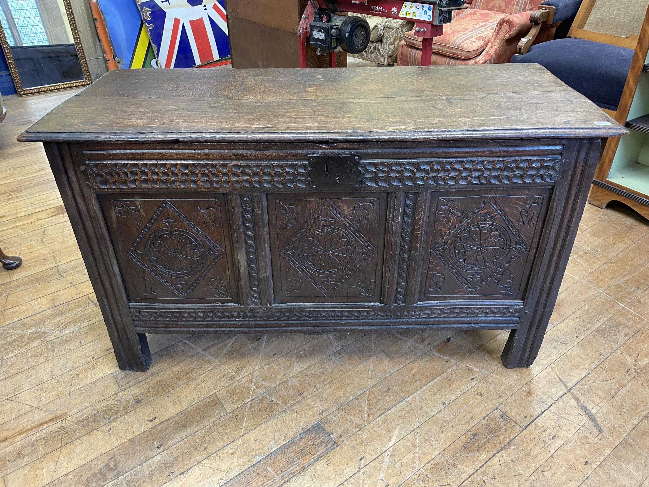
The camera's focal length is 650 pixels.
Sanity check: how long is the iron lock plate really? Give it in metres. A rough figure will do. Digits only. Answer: 0.1
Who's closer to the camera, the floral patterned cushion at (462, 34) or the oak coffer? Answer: oak coffer
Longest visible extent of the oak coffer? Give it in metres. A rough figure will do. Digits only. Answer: 1.1
